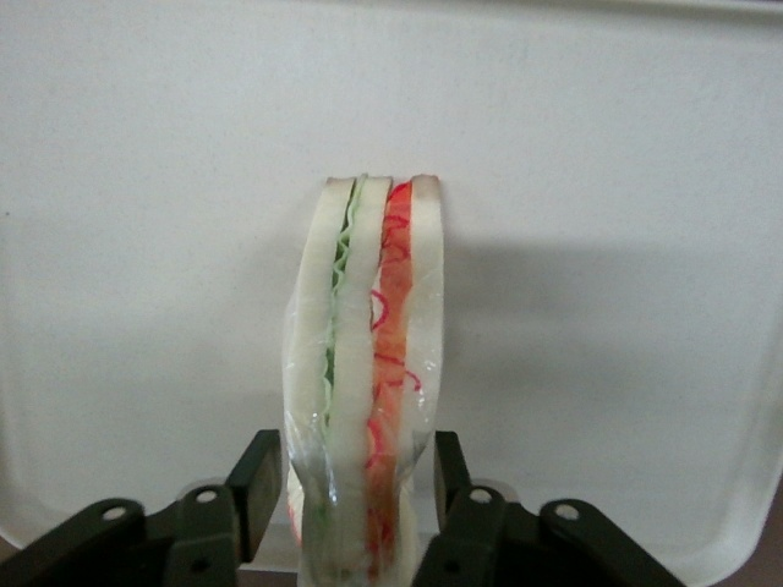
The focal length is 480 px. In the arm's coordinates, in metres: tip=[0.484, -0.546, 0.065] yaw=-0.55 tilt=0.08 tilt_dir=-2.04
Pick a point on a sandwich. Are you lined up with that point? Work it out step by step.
Sandwich: at (363, 368)
Where the gripper would land: (359, 451)
Offset right in the image ≈ 0.003 m
Offset up in the image ≈ 0.037 m
Image right, in the arm's axes = (cos(yaw), sin(yaw)) = (cos(-0.55), sin(-0.55)) = (0.853, -0.523)
Image up, in the arm's axes = (-sin(yaw), cos(yaw)) = (0.523, 0.853)
Move = offset right × image right + offset up × image up = 0.003 × (0.853, -0.523) + 0.037 × (0.523, 0.853) = (0.022, 0.030) m
Goal = tip + move = (0.484, -0.546) + (0.022, 0.030) = (0.506, -0.516) m
Distance to move = √(0.022² + 0.030²) = 0.037 m
Lined up (within 0.02 m)? 0.037 ≥ 0.02, so no
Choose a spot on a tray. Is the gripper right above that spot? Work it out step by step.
Tray: at (612, 184)
Where the gripper would land: (359, 451)
Offset right in the image ≈ 0.104 m
Offset up in the image ≈ 0.089 m
Image right, in the arm's axes = (cos(yaw), sin(yaw)) = (cos(-0.55), sin(-0.55)) = (0.853, -0.523)
Image up, in the arm's axes = (-sin(yaw), cos(yaw)) = (0.523, 0.853)
Move = offset right × image right + offset up × image up = 0.104 × (0.853, -0.523) + 0.089 × (0.523, 0.853) = (0.135, 0.022) m
Goal = tip + move = (0.484, -0.546) + (0.135, 0.022) = (0.619, -0.524) m
Distance to move = √(0.135² + 0.022²) = 0.137 m
Lined up (within 0.02 m)? 0.137 ≥ 0.02, so no
